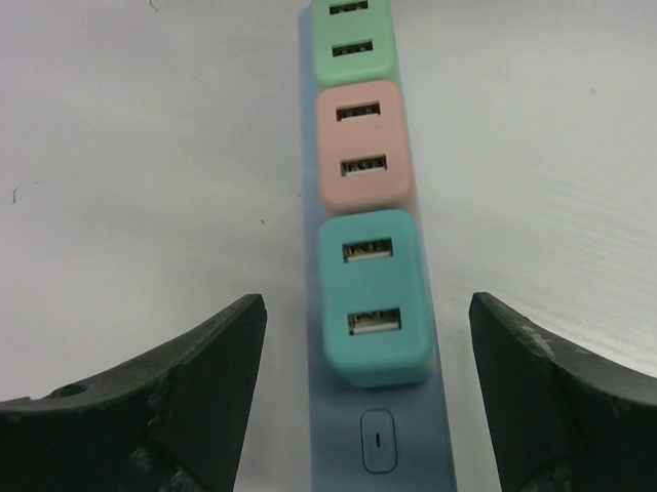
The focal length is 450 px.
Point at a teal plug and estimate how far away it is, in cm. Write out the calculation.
Position in the image: (377, 328)
Endpoints: (369, 212), (382, 386)
Apparent size = √((382 − 369)² + (386 − 212)²) = 174 px
Actual size ≈ 4.3 cm
Depth = focal length × actual size ÷ apparent size = 450 × 4.3 ÷ 174 = 11.1 cm
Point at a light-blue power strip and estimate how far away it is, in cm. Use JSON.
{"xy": [380, 425], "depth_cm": 13.5}
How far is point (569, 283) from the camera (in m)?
0.172
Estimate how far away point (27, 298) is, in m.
0.202
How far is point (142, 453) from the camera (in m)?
0.069
